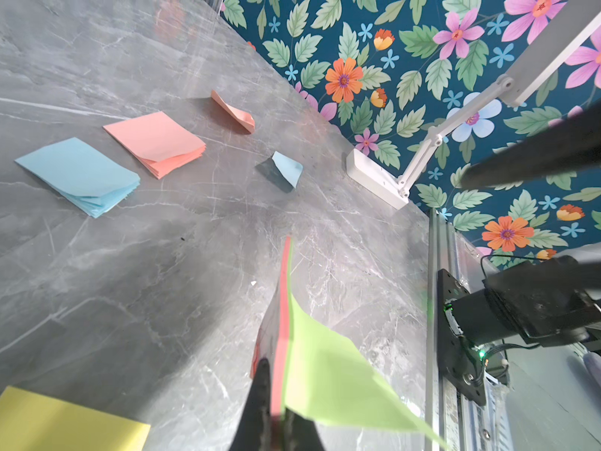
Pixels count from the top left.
**Tell me the distance between the camera and the surface at x=136, y=433.
[A] 0.203m
[B] 0.291m
[C] 0.417m
[D] 0.141m**
[D]

**Say how far the surface at x=43, y=105 is from the surface at x=112, y=55.
[A] 0.240m
[B] 0.135m**
[B]

**What is the distance between the camera and the surface at x=112, y=55?
[A] 0.635m
[B] 0.309m**
[B]

**Find the real distance, not the image one, between the surface at x=574, y=319 and the surface at x=243, y=228.
[A] 2.796m
[B] 1.407m
[C] 0.708m
[D] 0.356m**
[D]

**Would you say the surface at x=574, y=319 lies more than 0.6m from where the camera is?
[A] No
[B] Yes**
[A]

